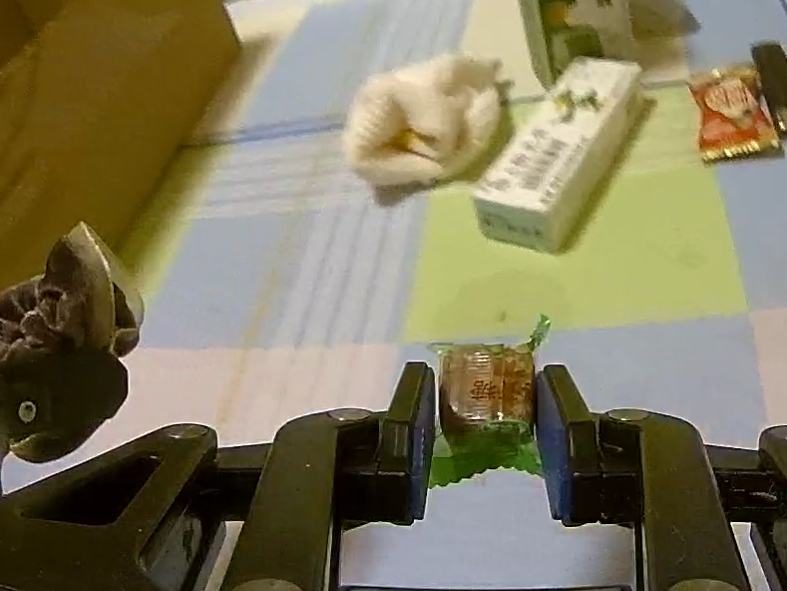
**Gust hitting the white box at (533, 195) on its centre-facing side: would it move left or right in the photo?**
right

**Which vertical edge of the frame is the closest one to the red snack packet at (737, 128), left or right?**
right

